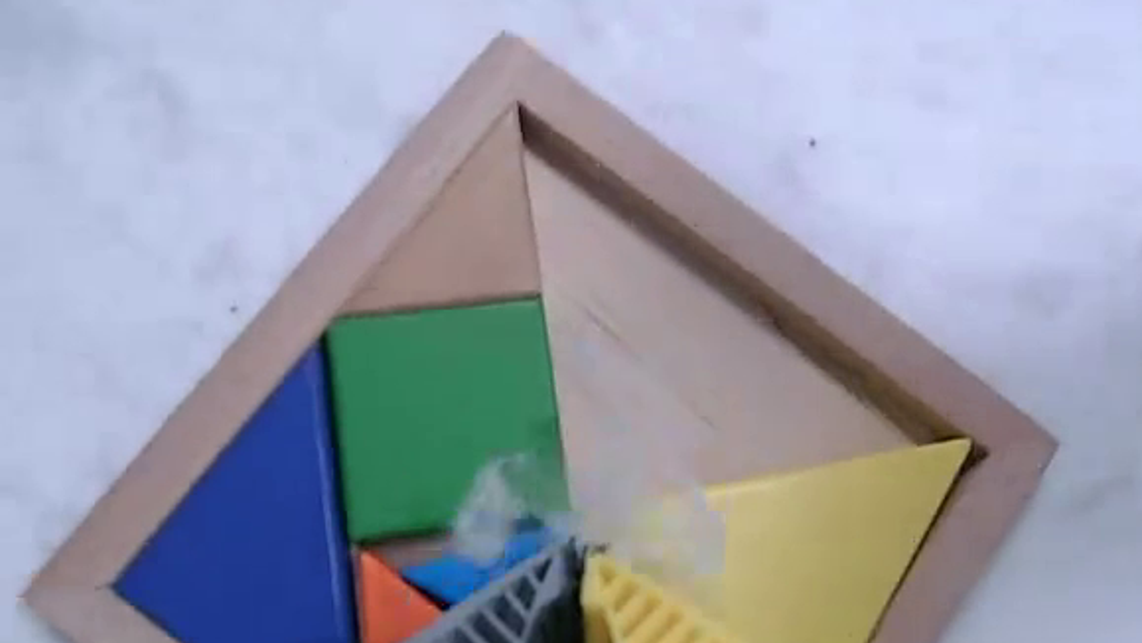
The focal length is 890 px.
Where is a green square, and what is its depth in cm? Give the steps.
Pixel: (440, 391)
Edge pixels: (335, 431), (555, 408)
Size in pixels = √((555 − 335)² + (431 − 408)²) = 221 px
True size ≈ 3.4 cm
Depth = focal length × true size / size in pixels = 890 × 3.4 / 221 = 13.7 cm
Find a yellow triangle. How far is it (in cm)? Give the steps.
Pixel: (821, 539)
Edge pixels: (733, 483), (902, 576)
Size in pixels = √((902 − 733)² + (576 − 483)²) = 193 px
True size ≈ 3.0 cm
Depth = focal length × true size / size in pixels = 890 × 3.0 / 193 = 13.8 cm
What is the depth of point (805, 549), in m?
0.14
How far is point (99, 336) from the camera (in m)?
0.14
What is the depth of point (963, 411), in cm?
14.6
